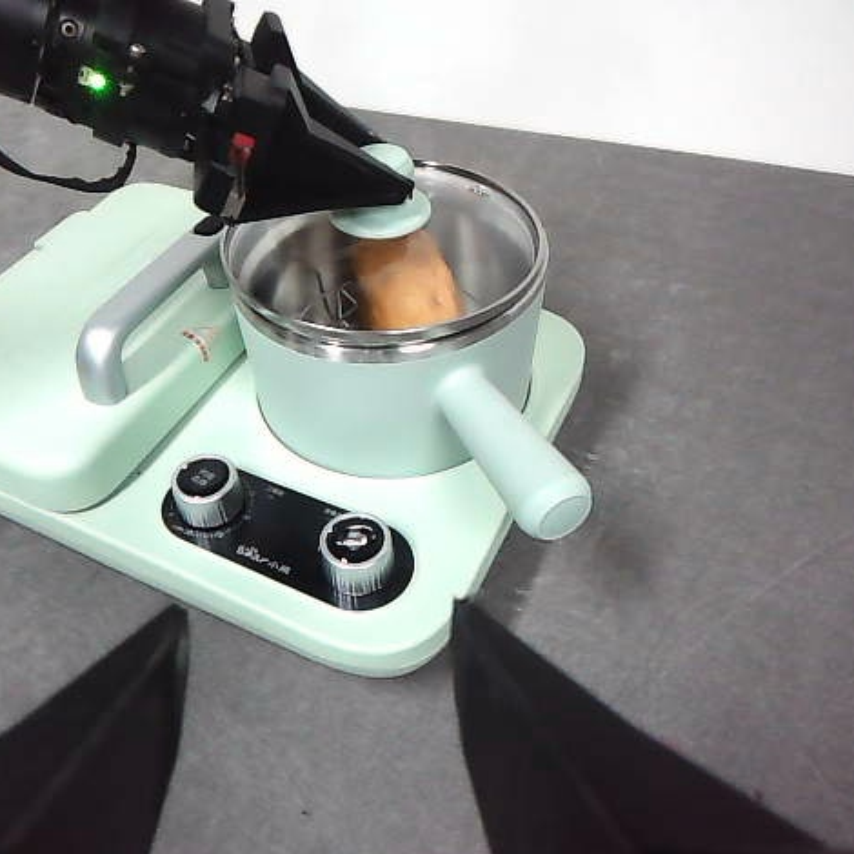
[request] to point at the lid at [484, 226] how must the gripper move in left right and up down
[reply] 3.4in to the right and 0.8in up
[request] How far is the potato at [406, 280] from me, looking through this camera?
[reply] roughly 15.5in
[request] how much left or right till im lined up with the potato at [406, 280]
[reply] 1.7in to the right
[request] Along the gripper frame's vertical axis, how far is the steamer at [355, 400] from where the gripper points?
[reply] 1.9in down
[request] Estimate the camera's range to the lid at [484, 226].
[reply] roughly 16.4in
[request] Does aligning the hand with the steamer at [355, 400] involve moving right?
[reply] yep
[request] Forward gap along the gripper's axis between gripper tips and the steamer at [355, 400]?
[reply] roughly 9.8in
